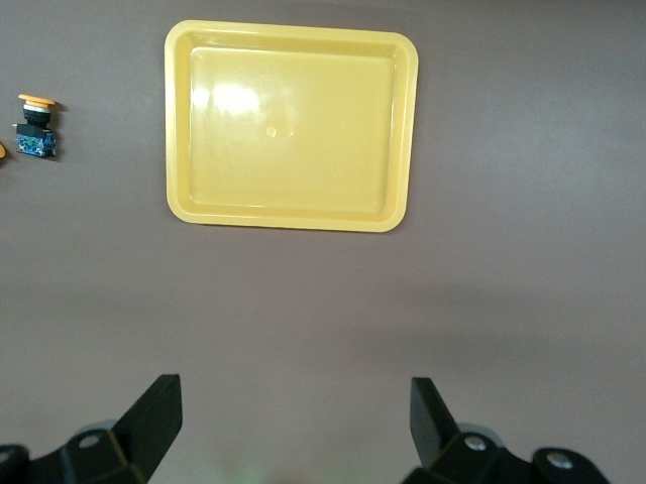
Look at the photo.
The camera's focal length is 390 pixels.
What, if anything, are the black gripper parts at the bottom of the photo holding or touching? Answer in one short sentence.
They don't appear to be holding or touching anything.
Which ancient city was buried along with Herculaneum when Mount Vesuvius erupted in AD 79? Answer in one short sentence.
The city of Pompeii was buried in that eruption.
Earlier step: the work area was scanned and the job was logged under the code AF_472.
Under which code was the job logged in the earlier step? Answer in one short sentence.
The job was logged under the code AF_472.
how far is the spot at pixel (107, 241) from the spot at pixel (607, 440) in real life
Measure in m. Digits only.
0.863
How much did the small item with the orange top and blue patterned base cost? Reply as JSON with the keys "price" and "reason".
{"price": null, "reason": "The price can't be told from the photo."}
i need the depth for the spot at pixel (607, 440)
Measure in m. Digits only.
0.645
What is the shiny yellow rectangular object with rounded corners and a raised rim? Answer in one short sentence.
It is a tray.
Depth to the spot at pixel (480, 223), please. Measure in m. Digits only.
0.579
